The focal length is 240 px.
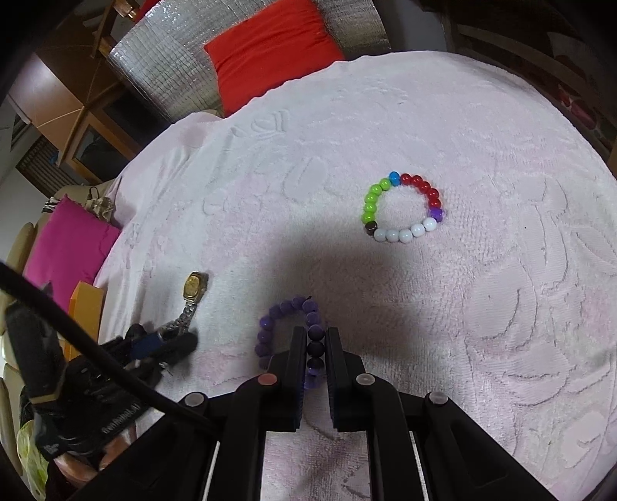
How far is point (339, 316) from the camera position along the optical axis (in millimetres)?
141

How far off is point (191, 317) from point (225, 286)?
47 millimetres

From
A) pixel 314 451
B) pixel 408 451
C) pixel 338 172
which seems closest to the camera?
pixel 408 451

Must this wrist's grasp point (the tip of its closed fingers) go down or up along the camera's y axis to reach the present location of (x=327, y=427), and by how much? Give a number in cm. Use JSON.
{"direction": "down", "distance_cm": 5.1}

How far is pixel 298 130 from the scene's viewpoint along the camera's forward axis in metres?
0.259

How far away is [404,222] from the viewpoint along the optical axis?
155 mm

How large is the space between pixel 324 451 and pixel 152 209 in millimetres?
504

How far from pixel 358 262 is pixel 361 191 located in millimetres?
65

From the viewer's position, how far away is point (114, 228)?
1.724 ft

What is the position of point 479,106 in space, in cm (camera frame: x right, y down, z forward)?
(18.7, -18.4, 16.6)

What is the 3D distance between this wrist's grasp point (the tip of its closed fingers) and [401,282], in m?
0.061

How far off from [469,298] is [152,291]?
32.4 cm

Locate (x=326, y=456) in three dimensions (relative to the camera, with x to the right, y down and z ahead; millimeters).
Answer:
(8, 105, 103)

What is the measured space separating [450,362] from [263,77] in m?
0.752

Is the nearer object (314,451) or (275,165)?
(314,451)

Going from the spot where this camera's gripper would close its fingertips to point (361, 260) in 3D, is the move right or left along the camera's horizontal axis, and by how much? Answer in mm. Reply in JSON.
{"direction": "right", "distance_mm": 31}

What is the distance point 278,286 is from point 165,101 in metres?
1.112

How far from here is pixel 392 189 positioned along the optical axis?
6.74 inches

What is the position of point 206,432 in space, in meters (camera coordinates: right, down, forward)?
(-0.032, 0.050, 0.055)

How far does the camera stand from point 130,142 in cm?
67.2

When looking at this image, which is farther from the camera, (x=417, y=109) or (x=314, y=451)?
(x=417, y=109)

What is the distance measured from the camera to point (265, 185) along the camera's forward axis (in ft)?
0.748

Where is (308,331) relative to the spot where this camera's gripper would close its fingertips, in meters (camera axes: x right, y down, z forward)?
(-0.003, -0.003, 0.000)

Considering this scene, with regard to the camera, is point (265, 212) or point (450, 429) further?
point (265, 212)

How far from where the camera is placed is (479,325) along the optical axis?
0.103 m

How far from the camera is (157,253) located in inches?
11.04

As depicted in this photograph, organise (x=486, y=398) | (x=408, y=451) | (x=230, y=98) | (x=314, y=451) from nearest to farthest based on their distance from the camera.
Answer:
(x=408, y=451) → (x=486, y=398) → (x=314, y=451) → (x=230, y=98)
